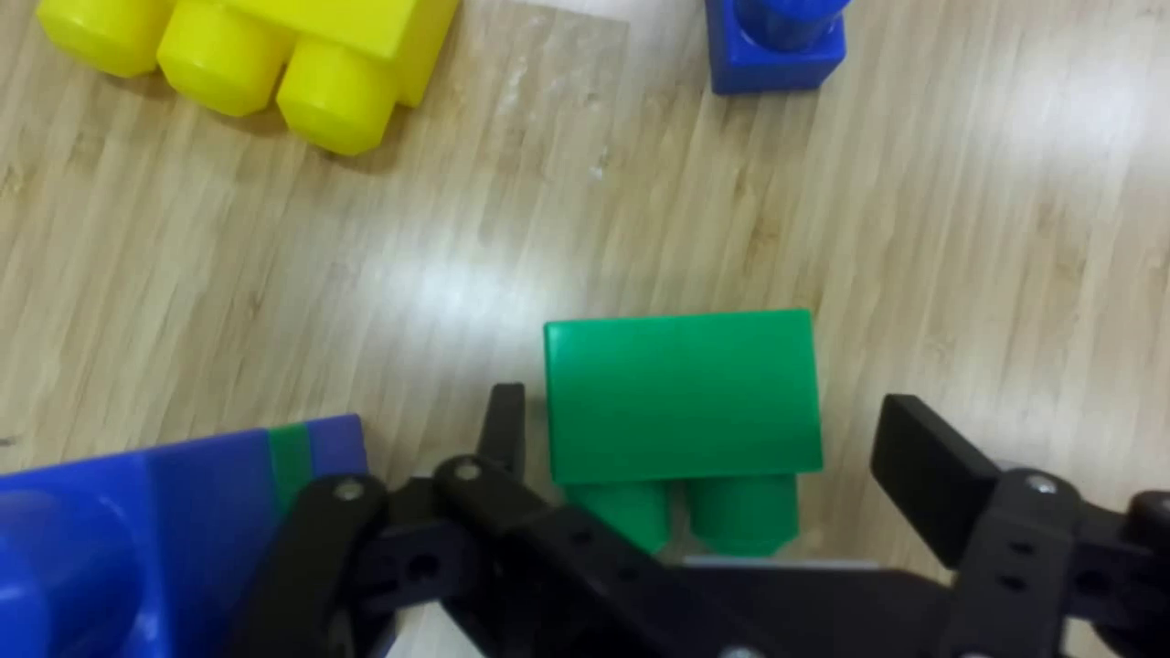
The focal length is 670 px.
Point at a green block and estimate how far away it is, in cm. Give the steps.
Pixel: (683, 398)
Edges: (549, 444), (820, 430)
Size in the image = sqrt((820 - 549)^2 + (444 - 430)^2) = 271 px
Physical size ≈ 6.1 cm
Distance from the camera = focal length * physical size / size in the image = 670 * 6.1 / 271 = 15.1 cm
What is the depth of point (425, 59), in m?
0.18
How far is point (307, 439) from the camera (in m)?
0.15
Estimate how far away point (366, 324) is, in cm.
18.8
